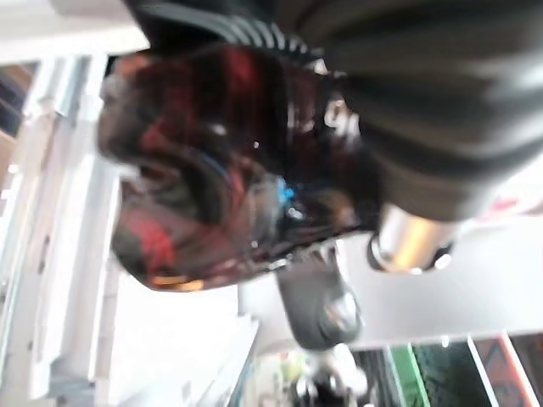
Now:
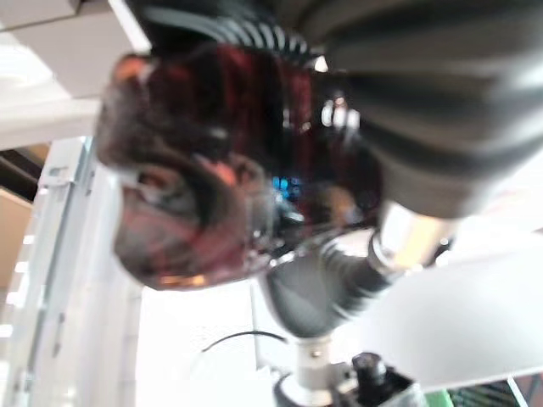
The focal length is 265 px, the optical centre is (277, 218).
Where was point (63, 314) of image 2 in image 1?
[46, 241]
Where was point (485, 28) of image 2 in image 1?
on the gripper
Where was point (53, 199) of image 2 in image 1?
[37, 129]
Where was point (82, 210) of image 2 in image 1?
[67, 143]
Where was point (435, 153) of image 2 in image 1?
on the gripper
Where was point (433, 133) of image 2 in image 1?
on the gripper
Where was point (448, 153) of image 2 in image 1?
on the gripper
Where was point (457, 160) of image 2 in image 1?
on the gripper
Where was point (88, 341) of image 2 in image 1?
[71, 267]
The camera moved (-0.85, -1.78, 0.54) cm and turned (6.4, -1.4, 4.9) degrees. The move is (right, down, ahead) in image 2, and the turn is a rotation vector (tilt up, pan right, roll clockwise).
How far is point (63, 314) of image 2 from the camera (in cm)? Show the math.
In image 1: (46, 241)
Lens distortion: small
With the camera's turn undone = (46, 241) rotated by (-6.4, 1.4, -4.9) degrees = (57, 290)
Parallax in y = 290 - 314 = -24 px
Pixels from centre = 290 - 218 = 72 px
Depth = (focal length * move down - pixels from centre * move ahead) / parallax = (265 * (-1.78) - 72 * 0.54) / (-24) = (-471.7 - 38.88) / (-24) = -510.58 / (-24) = 21.3 cm
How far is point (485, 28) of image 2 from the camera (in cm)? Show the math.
In image 1: it moves with the camera, so can't triangulate
Depth by eye ~ 3.8 cm
